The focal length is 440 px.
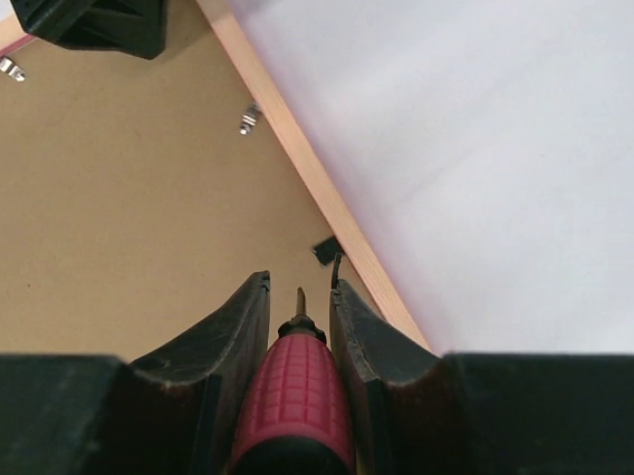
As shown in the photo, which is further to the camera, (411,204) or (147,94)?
(411,204)

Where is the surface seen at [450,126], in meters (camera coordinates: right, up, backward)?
(0.087, 0.072, -0.285)

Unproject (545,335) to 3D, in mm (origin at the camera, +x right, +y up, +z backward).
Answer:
(154, -66, -297)

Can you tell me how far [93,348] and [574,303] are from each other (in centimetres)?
31.4

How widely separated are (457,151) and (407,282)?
9.2 centimetres

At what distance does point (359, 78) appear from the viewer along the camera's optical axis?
10.96 inches

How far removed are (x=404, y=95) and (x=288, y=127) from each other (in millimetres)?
82

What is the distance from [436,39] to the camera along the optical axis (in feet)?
0.925

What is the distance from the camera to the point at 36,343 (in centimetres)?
26.3

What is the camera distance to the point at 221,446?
0.070m

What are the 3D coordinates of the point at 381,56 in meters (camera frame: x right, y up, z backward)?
(0.041, 0.116, -0.279)

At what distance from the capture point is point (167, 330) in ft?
0.875

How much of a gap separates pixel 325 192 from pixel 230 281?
7.9 cm

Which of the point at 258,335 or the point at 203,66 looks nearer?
the point at 258,335

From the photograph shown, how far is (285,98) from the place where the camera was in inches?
10.80

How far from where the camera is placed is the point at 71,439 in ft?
0.104

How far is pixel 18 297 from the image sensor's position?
260mm

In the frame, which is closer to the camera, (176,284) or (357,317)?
(357,317)

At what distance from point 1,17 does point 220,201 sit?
171 mm

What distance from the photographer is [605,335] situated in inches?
11.82
